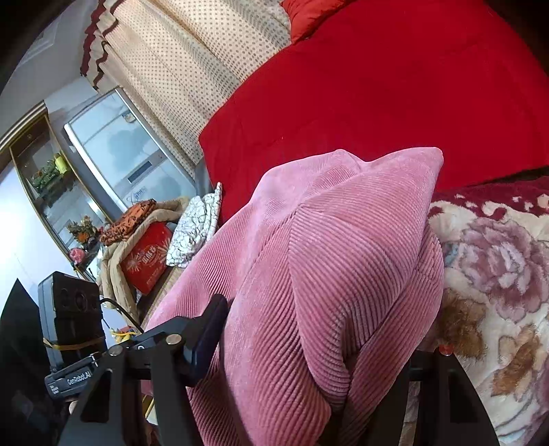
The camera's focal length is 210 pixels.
Q1. What's the distance to the point at column 195, row 289 from the camera position?
A1. 0.132 metres

Q2. What's the distance to the point at column 124, row 154 from the camera position?
A2. 0.971 metres

Q3. What's the distance to the point at column 120, row 153 from the camera position?
A3. 0.951 metres

Q4. What's the distance to the point at column 370, row 195 from the camera position?
A4. 0.078 metres

Q5. What's the distance to the point at column 349, row 310 from the camera position?
A5. 0.065 metres

